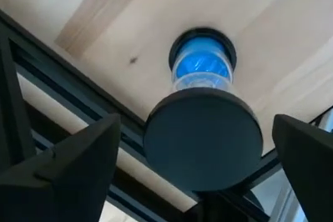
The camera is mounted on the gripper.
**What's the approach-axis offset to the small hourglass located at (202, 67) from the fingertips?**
The small hourglass located at (202, 67): 2.3 in.

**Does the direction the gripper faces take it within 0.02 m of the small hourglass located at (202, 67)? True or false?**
True.

